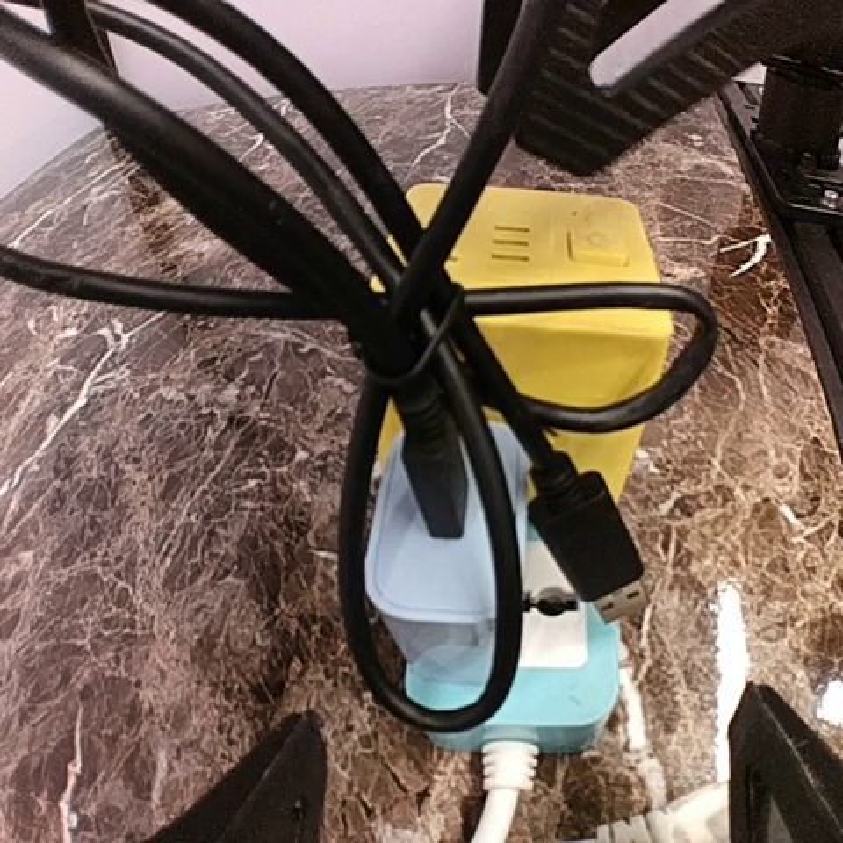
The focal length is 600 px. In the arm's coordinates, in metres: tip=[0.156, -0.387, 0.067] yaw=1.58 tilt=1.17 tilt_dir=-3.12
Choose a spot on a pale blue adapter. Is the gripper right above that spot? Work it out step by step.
Pale blue adapter: at (429, 587)
Where the gripper would land: (508, 783)
Gap right in the image ≈ -0.013 m
Gap up in the image ≈ 0.025 m
Image right, in the arm's axes = (cos(yaw), sin(yaw)) = (cos(1.58), sin(1.58)) = (-0.009, 1.000)
Image up, in the arm's axes = (-sin(yaw), cos(yaw)) = (-1.000, -0.009)
Move = gap right × image right + gap up × image up = -0.013 × (-0.009, 1.000) + 0.025 × (-1.000, -0.009) = (-0.025, -0.013) m
New position = tip + move = (0.156, -0.387) + (-0.025, -0.013) = (0.131, -0.400) m
Length of the move = √((-0.025)² + (-0.013)²) = 0.028 m
Lined up (within 0.02 m)? 0.028 ≥ 0.02, so no
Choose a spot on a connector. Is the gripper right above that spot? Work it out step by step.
Connector: at (573, 513)
Where the gripper would land: (508, 783)
Gap right in the image ≈ 0.012 m
Gap up in the image ≈ 0.035 m
Image right, in the arm's axes = (cos(yaw), sin(yaw)) = (cos(1.58), sin(1.58)) = (-0.009, 1.000)
Image up, in the arm's axes = (-sin(yaw), cos(yaw)) = (-1.000, -0.009)
Move = gap right × image right + gap up × image up = 0.012 × (-0.009, 1.000) + 0.035 × (-1.000, -0.009) = (-0.035, 0.012) m
New position = tip + move = (0.156, -0.387) + (-0.035, 0.012) = (0.121, -0.375) m
Length of the move = √((-0.035)² + 0.012²) = 0.037 m
Lined up (within 0.02 m)? 0.037 ≥ 0.02, so no
